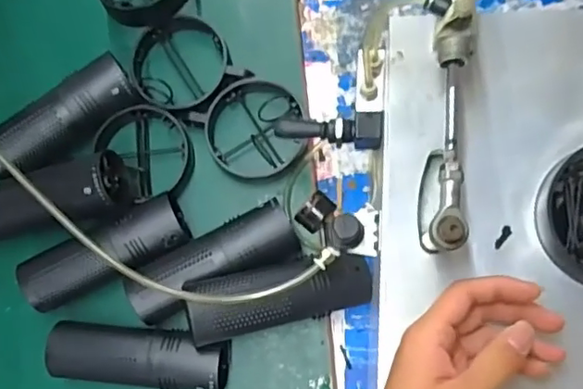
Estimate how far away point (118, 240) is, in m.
0.523
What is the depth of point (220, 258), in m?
0.504
